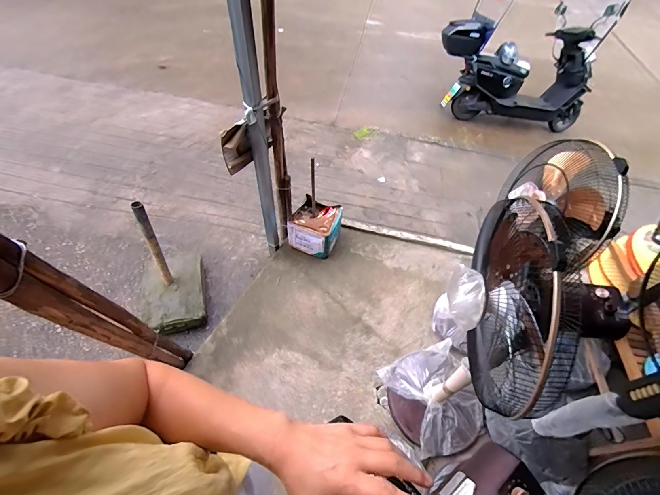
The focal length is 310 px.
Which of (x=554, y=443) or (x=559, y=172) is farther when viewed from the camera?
(x=554, y=443)

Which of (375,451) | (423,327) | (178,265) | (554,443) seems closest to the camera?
(375,451)

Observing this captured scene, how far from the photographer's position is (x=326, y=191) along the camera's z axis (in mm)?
2758

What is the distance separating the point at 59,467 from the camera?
0.189 metres

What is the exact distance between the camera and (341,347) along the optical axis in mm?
1439

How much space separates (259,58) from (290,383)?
1.243 m

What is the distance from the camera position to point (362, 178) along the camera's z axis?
2878 mm

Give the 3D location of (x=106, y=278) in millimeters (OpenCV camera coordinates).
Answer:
(-1317, 180, 1818)

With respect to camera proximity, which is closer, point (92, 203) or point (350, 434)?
point (350, 434)

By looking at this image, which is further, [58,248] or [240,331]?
[58,248]

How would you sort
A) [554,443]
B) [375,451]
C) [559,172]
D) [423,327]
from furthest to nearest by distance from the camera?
[423,327] > [554,443] > [559,172] > [375,451]

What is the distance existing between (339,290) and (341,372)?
396mm

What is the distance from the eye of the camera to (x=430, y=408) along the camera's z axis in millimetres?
1206

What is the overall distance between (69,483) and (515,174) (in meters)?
1.206

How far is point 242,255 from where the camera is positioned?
2150 millimetres

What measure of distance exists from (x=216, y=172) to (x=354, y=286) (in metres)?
1.681

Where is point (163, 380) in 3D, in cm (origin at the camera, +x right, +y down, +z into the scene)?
(-19.3, 15.5, 35.8)

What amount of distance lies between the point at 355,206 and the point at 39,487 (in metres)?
2.555

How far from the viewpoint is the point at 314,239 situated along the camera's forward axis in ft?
5.144

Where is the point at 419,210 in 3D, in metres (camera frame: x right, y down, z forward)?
(0.775, -0.320, 2.670)

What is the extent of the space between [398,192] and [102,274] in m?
2.303

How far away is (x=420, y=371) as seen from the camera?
133.0 centimetres

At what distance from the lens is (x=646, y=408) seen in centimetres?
81.4
